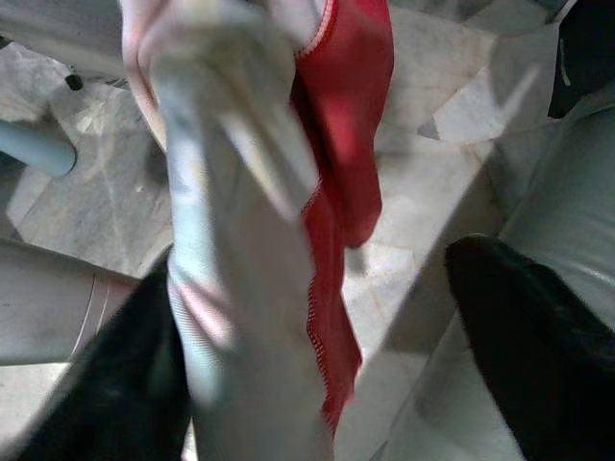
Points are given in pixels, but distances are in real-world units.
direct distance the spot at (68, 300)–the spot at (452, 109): 79.7 cm.
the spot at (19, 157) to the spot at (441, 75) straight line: 93.4 cm.
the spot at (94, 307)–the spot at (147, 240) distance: 57.3 cm.
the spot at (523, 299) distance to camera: 7.1 cm.
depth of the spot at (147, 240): 85.2 cm.
